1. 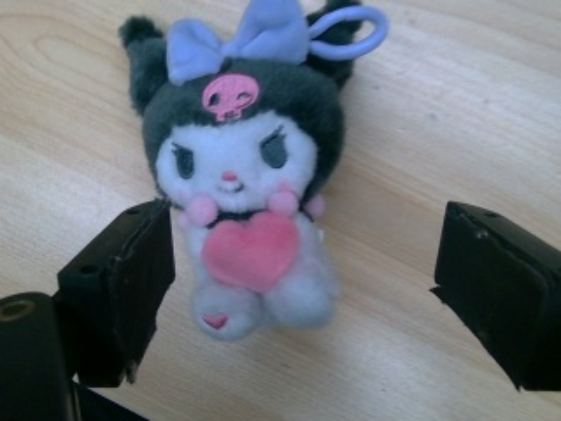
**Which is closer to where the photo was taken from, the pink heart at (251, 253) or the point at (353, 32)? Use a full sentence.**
From the camera's viewpoint, the closer of the pink heart at (251, 253) and the point at (353, 32) is the pink heart at (251, 253).

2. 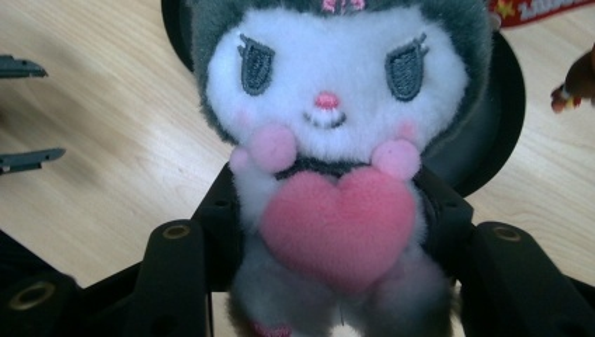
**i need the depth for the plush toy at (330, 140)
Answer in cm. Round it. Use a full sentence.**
The camera sees the plush toy at (330, 140) at a depth of 7 cm.

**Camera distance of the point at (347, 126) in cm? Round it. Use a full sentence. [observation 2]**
Relative to the camera, the point at (347, 126) sits at a depth of 7 cm.

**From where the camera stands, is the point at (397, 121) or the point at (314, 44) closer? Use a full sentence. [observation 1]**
Measured from the camera, the closer of the point at (397, 121) and the point at (314, 44) is the point at (314, 44).

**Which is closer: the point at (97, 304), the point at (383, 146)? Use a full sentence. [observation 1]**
Measured from the camera, the closer of the point at (97, 304) and the point at (383, 146) is the point at (97, 304).

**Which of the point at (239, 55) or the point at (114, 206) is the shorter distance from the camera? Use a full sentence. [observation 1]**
Comparing the point at (239, 55) and the point at (114, 206), the smaller distance from the camera belongs to the point at (239, 55).

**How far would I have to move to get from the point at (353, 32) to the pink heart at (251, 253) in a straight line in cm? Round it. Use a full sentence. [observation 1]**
The real-world distance between the point at (353, 32) and the pink heart at (251, 253) is approximately 9 cm.

